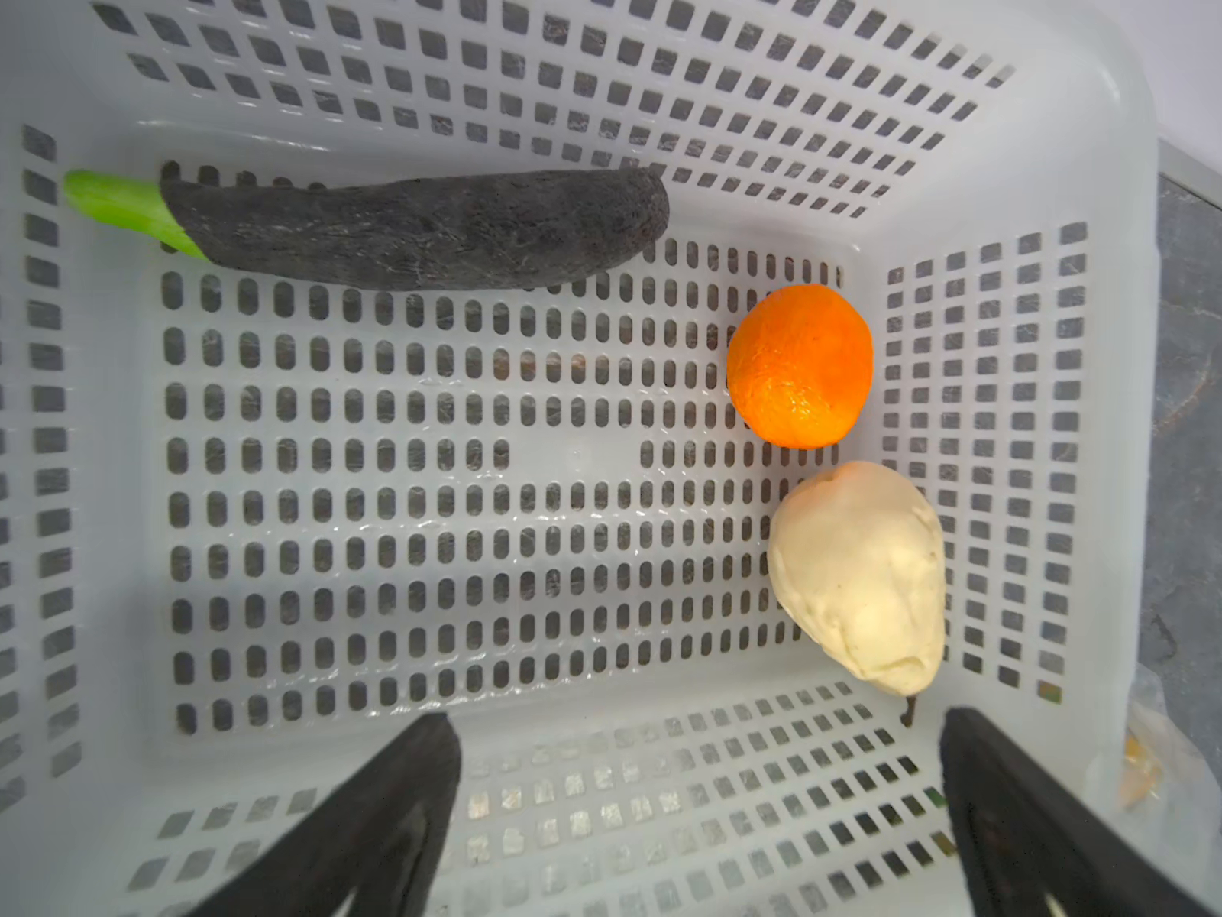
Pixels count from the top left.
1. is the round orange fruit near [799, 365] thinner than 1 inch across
no
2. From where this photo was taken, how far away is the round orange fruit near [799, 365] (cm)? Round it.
Roughly 19 centimetres from the viewpoint.
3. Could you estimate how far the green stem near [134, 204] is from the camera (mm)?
139 millimetres.
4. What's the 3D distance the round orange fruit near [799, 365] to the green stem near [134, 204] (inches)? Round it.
8 inches
